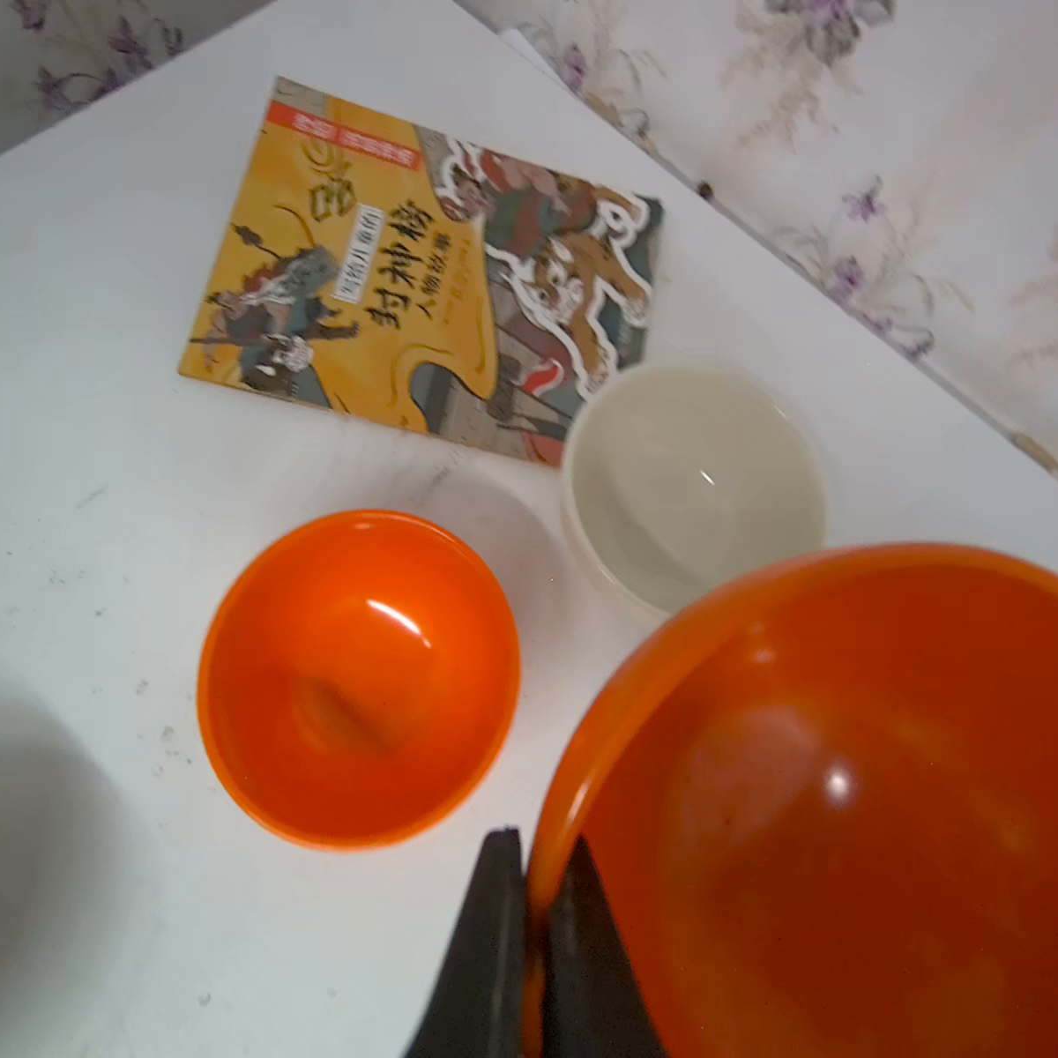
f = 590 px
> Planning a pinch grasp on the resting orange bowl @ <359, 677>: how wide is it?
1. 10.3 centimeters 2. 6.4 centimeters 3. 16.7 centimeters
1.
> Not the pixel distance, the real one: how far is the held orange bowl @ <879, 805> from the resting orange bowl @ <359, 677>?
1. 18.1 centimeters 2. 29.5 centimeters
1.
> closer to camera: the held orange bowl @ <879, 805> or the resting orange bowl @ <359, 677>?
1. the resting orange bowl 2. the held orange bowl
2.
